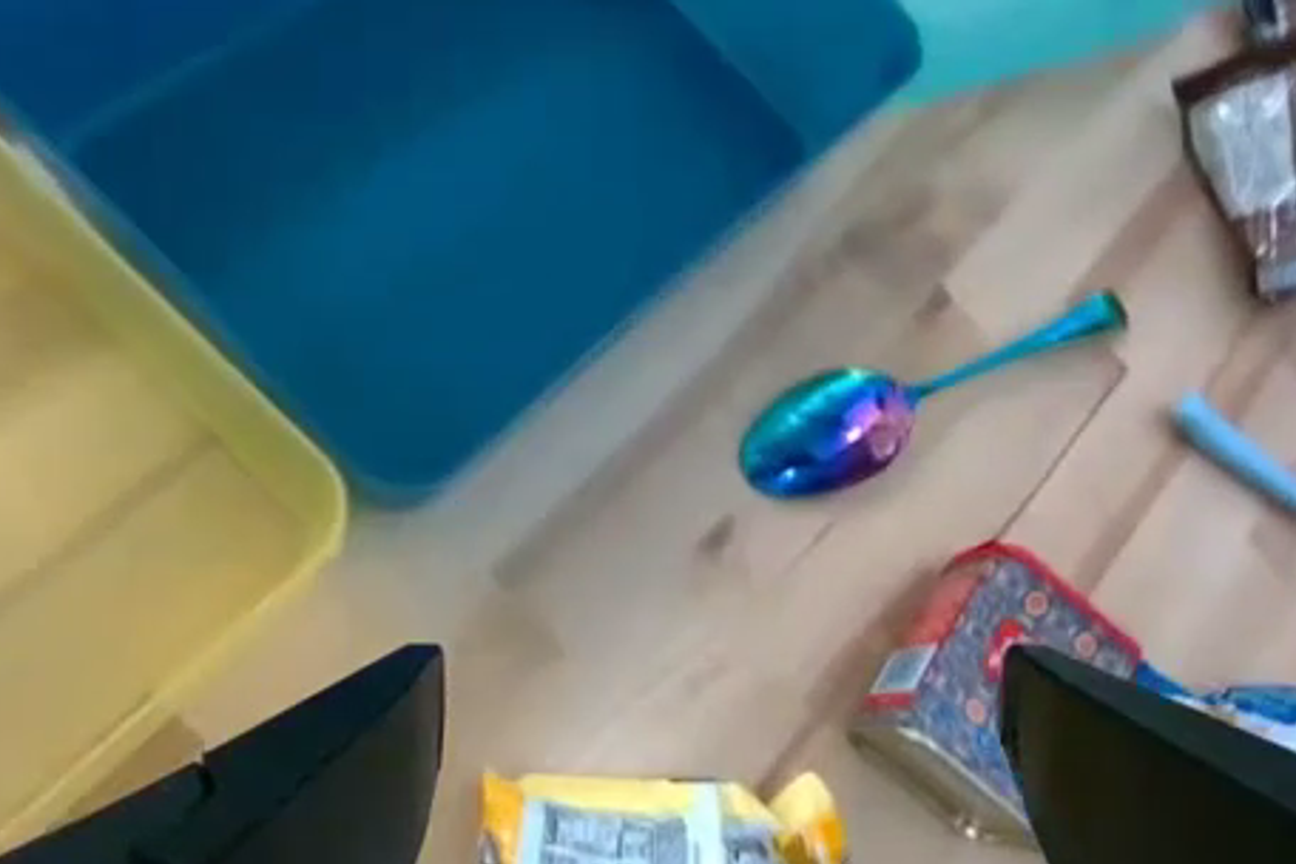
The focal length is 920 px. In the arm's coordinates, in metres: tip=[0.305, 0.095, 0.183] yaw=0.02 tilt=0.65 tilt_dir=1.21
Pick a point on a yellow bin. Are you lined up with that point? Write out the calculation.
Yellow bin: pixel (32, 507)
Spot straight below the gripper: (510, 728)
Offset right in the image ≈ -0.145 m
Offset up in the image ≈ 0.063 m
Image right, in the arm's axes = (cos(yaw), sin(yaw)) = (cos(0.02), sin(0.02)) = (1.000, 0.020)
Image up, in the arm's axes = (-sin(yaw), cos(yaw)) = (-0.020, 1.000)
Move = offset right · image right + offset up · image up = -0.145 · (1.000, 0.020) + 0.063 · (-0.020, 1.000) = (-0.146, 0.060) m
Target = tip + move = (0.305, 0.095) + (-0.146, 0.060) = (0.159, 0.155) m
Length of the move = √((-0.146)² + 0.060²) = 0.158 m
Lined up (within 0.02 m)? 0.158 ≥ 0.02, so no
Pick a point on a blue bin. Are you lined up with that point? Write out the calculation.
Blue bin: pixel (405, 183)
Spot straight below the gripper: (510, 728)
Offset right in the image ≈ -0.045 m
Offset up in the image ≈ 0.190 m
Image right, in the arm's axes = (cos(yaw), sin(yaw)) = (cos(0.02), sin(0.02)) = (1.000, 0.020)
Image up, in the arm's axes = (-sin(yaw), cos(yaw)) = (-0.020, 1.000)
Move = offset right · image right + offset up · image up = -0.045 · (1.000, 0.020) + 0.190 · (-0.020, 1.000) = (-0.049, 0.189) m
Target = tip + move = (0.305, 0.095) + (-0.049, 0.189) = (0.256, 0.284) m
Length of the move = √((-0.049)² + 0.189²) = 0.195 m
Lined up (within 0.02 m)? 0.195 ≥ 0.02, so no
